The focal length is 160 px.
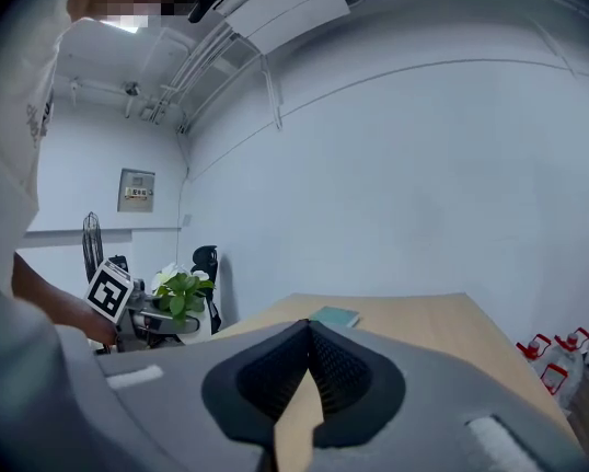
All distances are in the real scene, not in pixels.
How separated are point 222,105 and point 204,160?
0.709 meters

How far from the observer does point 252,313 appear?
1.376 metres

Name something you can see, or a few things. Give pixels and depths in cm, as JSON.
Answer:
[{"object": "plant", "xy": [183, 291], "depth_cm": 24.0}]

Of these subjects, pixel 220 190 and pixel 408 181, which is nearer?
pixel 408 181

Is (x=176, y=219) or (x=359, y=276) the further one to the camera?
(x=176, y=219)

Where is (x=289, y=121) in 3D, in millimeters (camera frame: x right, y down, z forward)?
(-52, -873, 1129)

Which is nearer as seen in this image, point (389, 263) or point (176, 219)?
point (389, 263)

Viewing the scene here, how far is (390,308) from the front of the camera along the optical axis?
602 millimetres

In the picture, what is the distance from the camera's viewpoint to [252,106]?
1367 millimetres

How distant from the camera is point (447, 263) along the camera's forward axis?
23.66 inches

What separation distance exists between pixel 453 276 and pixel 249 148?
1.712 m

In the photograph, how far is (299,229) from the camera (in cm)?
107.9

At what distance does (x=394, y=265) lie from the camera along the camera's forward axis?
751 mm

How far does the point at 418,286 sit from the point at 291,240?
805mm

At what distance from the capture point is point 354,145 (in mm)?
866

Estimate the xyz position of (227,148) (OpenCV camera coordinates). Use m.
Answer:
(-0.696, -0.891, 1.552)

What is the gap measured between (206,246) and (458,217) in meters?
1.716

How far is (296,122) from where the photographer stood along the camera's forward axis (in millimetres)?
1095
